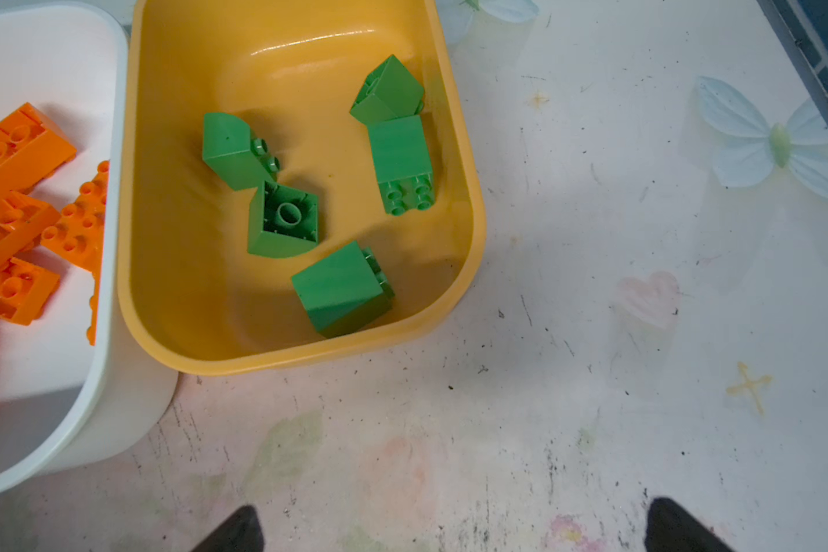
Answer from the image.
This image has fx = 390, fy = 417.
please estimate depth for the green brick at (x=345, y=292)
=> ~0.200 meters.
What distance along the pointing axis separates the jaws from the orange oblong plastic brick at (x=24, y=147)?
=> ~0.195 meters.
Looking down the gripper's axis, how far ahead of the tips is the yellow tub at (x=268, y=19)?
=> ~0.259 meters.
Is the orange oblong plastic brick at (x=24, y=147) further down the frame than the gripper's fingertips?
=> No.
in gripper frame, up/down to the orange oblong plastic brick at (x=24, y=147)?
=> Up by 0.055 meters.
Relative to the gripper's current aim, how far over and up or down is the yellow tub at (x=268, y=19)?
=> Left by 0.120 meters / up by 0.125 meters.
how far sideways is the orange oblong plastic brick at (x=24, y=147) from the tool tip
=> Left by 0.258 meters.
